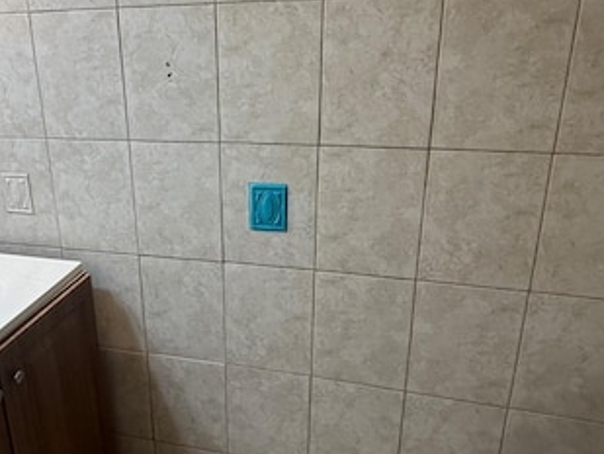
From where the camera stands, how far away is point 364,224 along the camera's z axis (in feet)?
4.11

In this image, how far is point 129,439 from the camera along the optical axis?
5.33ft

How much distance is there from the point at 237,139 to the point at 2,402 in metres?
0.79

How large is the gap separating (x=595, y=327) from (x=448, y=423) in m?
0.43

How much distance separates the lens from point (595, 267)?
4.01ft

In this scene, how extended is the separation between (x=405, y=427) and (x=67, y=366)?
36.3 inches

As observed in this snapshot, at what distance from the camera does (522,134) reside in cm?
114

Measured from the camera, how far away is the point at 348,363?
1404 mm

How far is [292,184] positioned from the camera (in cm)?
124

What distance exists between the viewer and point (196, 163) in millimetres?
1239

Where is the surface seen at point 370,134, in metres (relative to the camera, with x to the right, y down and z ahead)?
(0.15, -0.22, 1.17)

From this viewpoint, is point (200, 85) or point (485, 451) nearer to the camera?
point (200, 85)

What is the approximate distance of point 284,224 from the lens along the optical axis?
1273 millimetres

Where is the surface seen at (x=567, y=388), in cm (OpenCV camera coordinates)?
(62, 38, 134)

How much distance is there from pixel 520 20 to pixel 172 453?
5.01ft

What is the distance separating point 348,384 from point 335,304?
245mm

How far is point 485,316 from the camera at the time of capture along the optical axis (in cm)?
130

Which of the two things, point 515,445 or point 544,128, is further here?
point 515,445

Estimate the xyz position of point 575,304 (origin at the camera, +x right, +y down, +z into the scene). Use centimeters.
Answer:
(60, 17, 126)

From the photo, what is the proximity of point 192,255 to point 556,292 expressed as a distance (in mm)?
874
